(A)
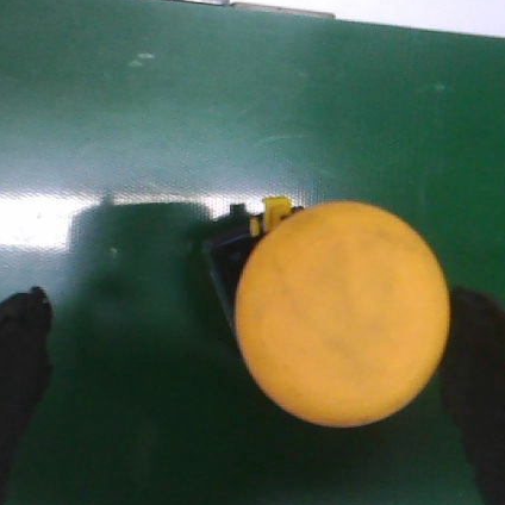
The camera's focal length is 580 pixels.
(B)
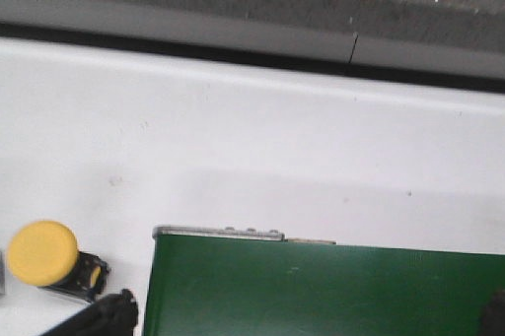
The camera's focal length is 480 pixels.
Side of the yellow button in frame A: right.
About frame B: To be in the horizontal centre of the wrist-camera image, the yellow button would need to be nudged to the right.
